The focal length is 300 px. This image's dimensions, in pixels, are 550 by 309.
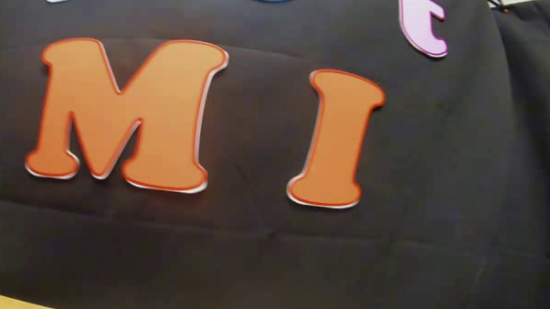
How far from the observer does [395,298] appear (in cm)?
65.3

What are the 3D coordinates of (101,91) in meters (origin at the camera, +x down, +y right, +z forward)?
(-0.136, -0.284, 0.431)

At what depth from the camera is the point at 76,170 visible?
440mm

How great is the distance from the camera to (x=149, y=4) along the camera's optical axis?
1.422 feet

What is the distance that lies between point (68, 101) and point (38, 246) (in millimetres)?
351

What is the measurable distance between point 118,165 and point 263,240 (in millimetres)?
317

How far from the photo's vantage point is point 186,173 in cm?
48.2

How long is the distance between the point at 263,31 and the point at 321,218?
1.355 feet

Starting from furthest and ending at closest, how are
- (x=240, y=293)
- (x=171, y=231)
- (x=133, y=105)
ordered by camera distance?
(x=240, y=293)
(x=171, y=231)
(x=133, y=105)

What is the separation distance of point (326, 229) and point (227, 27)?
47.3cm

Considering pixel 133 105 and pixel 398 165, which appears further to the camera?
pixel 398 165

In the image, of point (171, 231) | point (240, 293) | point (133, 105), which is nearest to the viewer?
point (133, 105)

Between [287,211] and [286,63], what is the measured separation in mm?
306

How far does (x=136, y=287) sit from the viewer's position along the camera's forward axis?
1.687 feet

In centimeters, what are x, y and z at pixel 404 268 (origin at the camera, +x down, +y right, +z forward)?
(30.2, 33.3, 63.6)

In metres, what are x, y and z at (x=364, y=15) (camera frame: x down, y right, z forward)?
(-0.339, 0.189, 0.531)

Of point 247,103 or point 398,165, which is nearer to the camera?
point 247,103

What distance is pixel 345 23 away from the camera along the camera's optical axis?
0.519 meters

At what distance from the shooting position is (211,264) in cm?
53.7

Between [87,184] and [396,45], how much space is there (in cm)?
68.1

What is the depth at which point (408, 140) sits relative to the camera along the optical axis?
22.64 inches

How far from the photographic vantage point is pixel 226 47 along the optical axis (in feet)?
1.541
